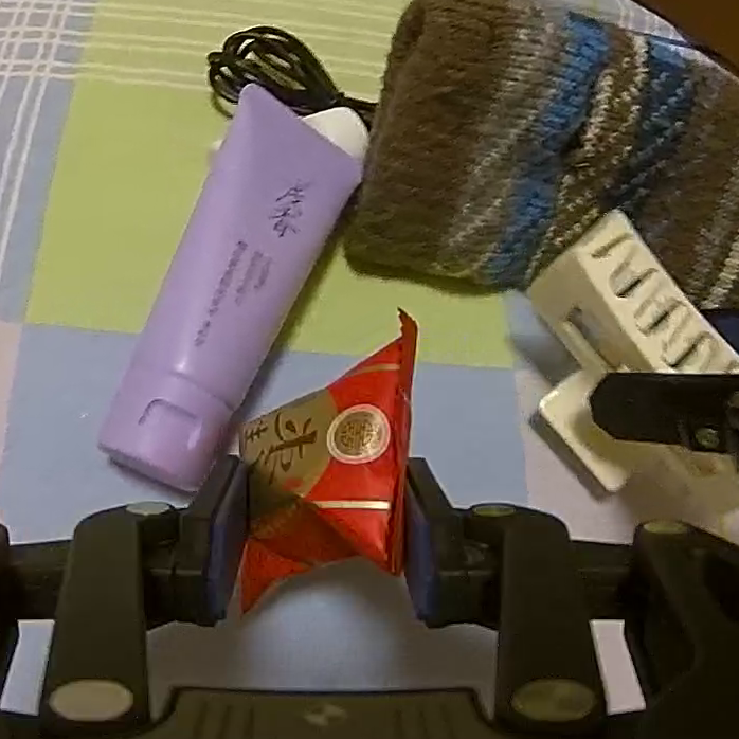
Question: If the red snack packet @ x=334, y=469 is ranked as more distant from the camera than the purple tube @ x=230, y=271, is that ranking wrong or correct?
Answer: wrong

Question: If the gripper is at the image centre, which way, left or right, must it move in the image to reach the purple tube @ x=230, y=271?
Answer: left

